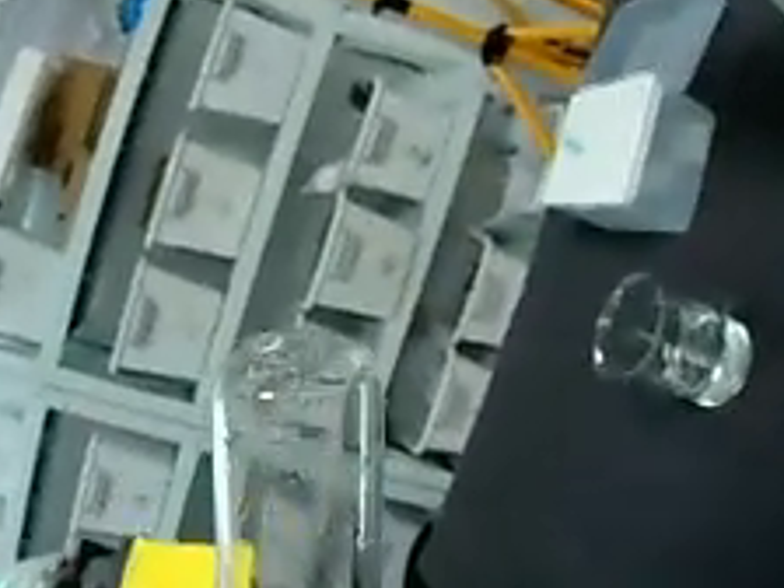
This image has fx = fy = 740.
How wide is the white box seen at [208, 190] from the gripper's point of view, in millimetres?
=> Best guess: 244 millimetres.
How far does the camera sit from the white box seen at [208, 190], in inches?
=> About 69.7 inches from the camera.
